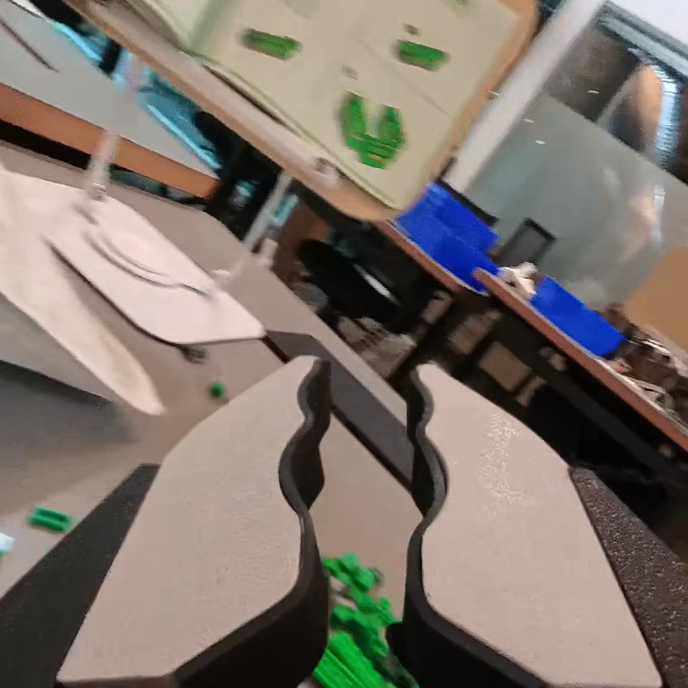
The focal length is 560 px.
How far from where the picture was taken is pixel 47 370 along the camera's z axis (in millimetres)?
281

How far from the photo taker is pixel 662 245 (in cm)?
351.1

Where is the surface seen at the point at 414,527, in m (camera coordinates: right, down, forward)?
(0.056, 0.146, 0.425)

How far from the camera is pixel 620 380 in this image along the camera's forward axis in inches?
59.03

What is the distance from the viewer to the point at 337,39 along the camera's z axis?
458 millimetres

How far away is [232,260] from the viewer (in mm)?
709

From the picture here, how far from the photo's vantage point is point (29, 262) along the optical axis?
24.9cm

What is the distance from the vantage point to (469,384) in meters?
4.132

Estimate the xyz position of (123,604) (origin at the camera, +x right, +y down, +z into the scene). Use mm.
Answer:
(-27, 33, 68)

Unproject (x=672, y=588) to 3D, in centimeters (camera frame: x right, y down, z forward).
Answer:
(4.3, 3.2, 6.8)

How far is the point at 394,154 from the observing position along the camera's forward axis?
0.471 meters

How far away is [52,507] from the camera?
0.248 meters
